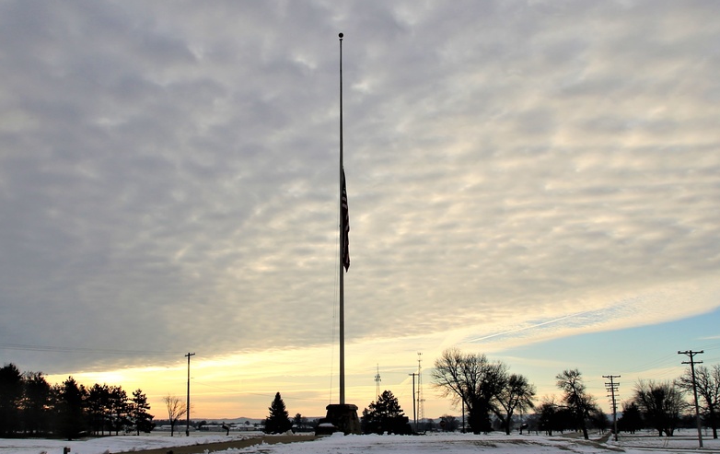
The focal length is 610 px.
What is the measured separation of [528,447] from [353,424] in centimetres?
1037

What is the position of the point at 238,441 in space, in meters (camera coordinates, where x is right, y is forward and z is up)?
(-7.33, 37.04, -12.94)

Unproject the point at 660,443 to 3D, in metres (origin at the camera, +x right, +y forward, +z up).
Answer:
(37.45, 75.93, -27.01)

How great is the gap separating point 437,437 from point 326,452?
12.6 metres

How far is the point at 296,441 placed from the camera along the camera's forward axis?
1241 inches

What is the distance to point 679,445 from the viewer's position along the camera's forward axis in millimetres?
69508

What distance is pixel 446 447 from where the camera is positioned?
92.4 ft

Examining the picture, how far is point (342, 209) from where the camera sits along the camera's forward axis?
36.2 meters

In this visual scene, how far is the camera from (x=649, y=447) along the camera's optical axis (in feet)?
197

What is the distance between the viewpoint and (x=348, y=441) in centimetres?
2875

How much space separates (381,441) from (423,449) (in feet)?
8.18

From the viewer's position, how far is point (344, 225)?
36360 millimetres

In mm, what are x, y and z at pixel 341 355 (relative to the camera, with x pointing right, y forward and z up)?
(-1084, 35625, -7453)

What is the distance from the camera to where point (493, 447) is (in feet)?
95.1

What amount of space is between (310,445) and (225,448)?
4252 mm

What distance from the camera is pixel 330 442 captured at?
1132 inches
